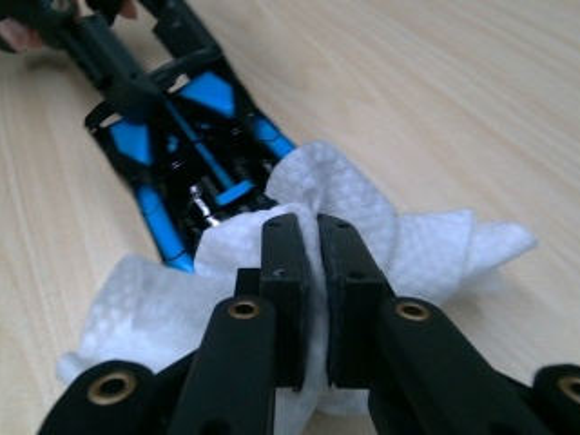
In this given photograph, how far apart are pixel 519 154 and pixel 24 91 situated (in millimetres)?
274

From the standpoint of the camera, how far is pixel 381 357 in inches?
2.89

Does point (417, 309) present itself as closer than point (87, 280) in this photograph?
Yes

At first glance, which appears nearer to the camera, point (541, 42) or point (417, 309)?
point (417, 309)

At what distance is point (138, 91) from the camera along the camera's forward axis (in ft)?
0.48

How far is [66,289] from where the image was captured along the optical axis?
5.88 inches

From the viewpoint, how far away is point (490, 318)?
0.13 meters

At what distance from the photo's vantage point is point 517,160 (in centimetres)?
17.3

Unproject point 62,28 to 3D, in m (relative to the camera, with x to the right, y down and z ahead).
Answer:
(-0.087, -0.072, 0.143)

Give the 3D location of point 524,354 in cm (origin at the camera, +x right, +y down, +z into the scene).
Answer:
(7.3, 4.3, 12.7)

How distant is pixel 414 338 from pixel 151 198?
0.11m

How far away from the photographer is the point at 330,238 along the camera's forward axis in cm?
9.0

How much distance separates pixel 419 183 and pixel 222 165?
83mm

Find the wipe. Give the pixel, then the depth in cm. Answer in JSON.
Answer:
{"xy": [372, 220], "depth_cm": 10.6}

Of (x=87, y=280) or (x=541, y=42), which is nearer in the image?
(x=87, y=280)

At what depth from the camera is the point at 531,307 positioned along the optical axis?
13.5cm

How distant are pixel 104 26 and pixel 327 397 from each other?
15.2cm

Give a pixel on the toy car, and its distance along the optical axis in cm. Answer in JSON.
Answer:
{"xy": [185, 154], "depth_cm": 15.2}

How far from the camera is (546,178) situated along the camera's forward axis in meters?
0.17
